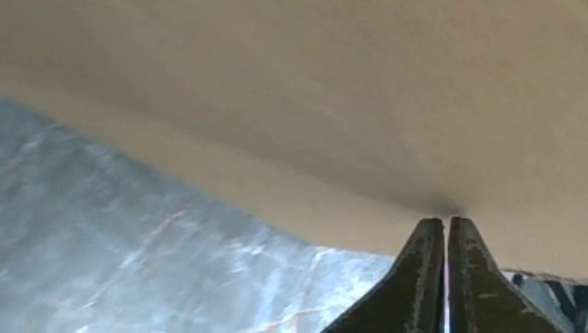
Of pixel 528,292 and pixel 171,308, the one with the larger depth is pixel 528,292.
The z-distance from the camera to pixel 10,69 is 16.7 cm.
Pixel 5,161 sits 18.8 cm from the camera.
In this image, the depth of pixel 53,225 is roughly 19.4 cm.
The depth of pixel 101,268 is 20.1 cm.
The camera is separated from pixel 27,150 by 19.1 cm.
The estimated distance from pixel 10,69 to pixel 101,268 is 6.0 cm.
